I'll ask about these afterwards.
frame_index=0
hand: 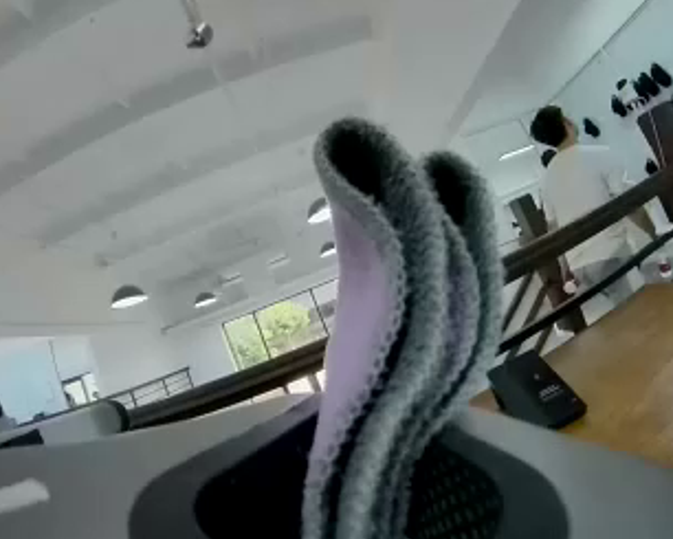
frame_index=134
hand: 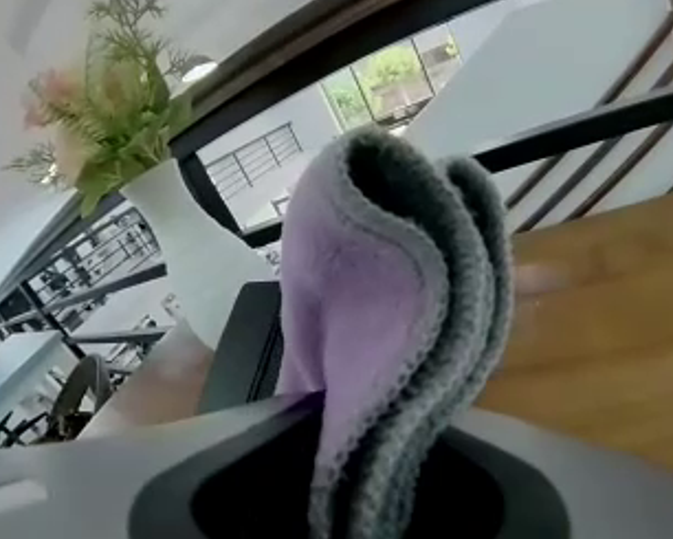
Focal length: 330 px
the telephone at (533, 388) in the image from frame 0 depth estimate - 0.65 meters
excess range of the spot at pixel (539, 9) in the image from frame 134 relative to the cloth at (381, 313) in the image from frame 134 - 1.18 meters
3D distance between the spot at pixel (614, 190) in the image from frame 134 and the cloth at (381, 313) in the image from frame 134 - 2.13 meters
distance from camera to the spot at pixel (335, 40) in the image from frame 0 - 3.35 meters
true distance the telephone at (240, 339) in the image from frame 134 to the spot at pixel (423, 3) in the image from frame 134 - 0.33 meters
